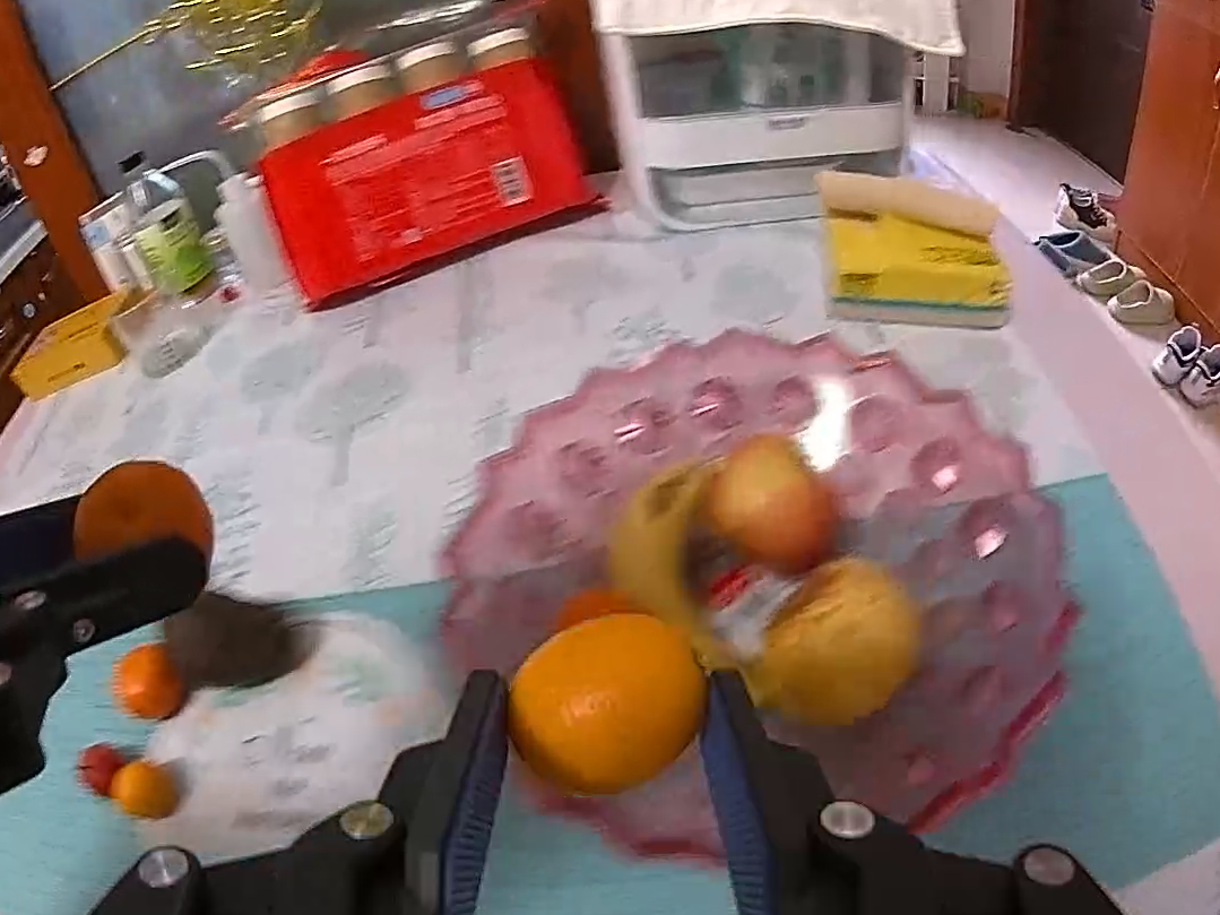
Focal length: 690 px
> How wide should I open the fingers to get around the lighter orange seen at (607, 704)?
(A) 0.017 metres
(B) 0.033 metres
B
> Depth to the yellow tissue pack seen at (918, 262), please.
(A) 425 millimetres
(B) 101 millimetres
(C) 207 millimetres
A
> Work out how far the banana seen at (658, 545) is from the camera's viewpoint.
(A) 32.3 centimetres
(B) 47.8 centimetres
A
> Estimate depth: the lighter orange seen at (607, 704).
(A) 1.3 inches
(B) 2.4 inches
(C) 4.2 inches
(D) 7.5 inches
C
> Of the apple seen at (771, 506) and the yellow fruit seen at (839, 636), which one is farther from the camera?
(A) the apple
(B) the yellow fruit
A
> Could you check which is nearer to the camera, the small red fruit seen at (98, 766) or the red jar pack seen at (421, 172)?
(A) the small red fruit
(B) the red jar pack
A
